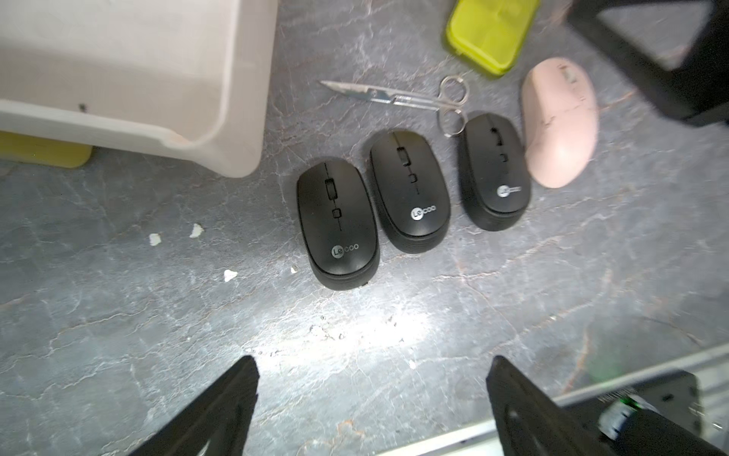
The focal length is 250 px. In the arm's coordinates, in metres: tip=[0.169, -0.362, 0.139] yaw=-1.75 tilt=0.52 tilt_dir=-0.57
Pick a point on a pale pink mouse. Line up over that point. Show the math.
Pale pink mouse: at (558, 122)
Spot straight below the gripper: (340, 293)
Gap right in the image ≈ 0.185 m
Gap up in the image ≈ 0.134 m
Image right, in the arm's axes = (cos(yaw), sin(yaw)) = (cos(-1.75), sin(-1.75)) = (-0.178, -0.984)
Image up, in the arm's axes = (-sin(yaw), cos(yaw)) = (0.984, -0.178)
Move = gap right × image right + gap up × image up = 0.185 × (-0.178, -0.984) + 0.134 × (0.984, -0.178) = (0.099, -0.206) m
Goal = tip + move = (0.169, -0.362) + (0.099, -0.206) = (0.268, -0.568) m
Distance to move = √(0.099² + (-0.206)²) = 0.229 m
Already lined up (within 0.02 m)? 0.229 ≥ 0.02, so no
